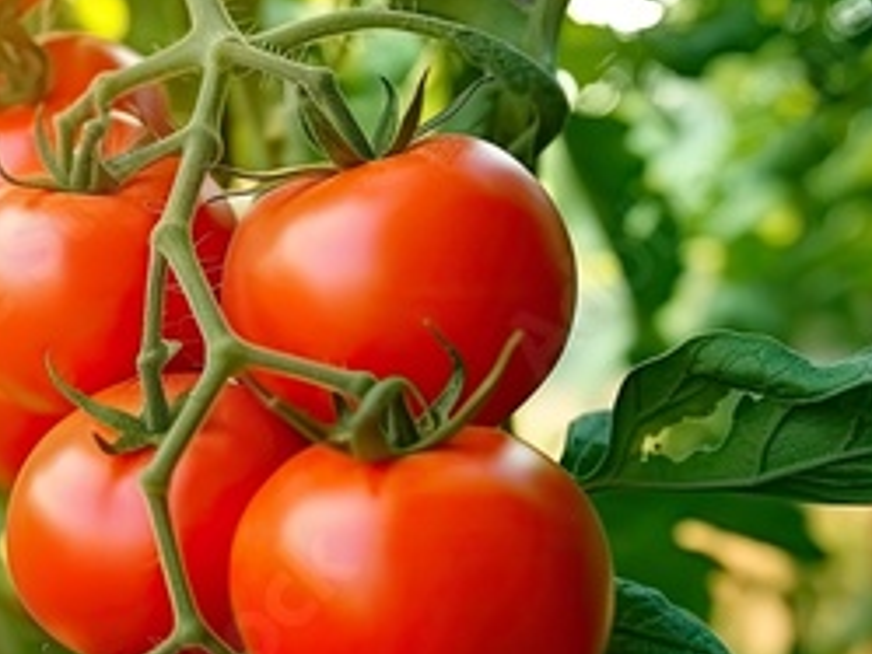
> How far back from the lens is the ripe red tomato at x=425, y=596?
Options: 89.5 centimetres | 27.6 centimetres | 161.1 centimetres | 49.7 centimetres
49.7 centimetres
